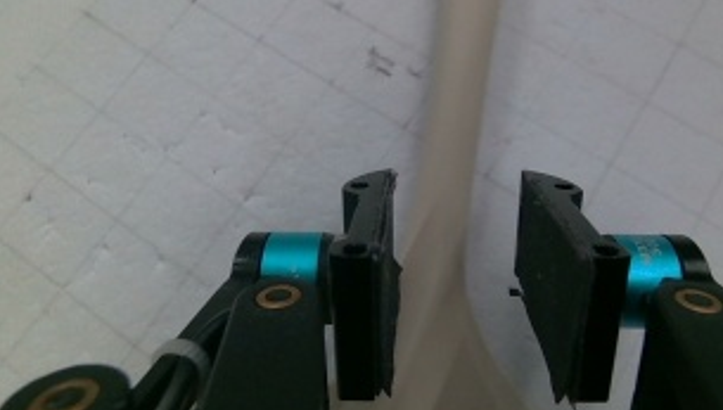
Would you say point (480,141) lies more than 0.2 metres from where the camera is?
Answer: no
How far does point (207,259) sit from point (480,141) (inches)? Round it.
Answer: 3 inches
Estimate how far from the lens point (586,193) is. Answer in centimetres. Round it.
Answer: 12 centimetres
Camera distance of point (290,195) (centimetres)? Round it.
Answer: 13 centimetres
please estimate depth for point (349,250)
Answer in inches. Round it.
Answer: 3 inches
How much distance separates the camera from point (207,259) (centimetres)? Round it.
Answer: 13 centimetres
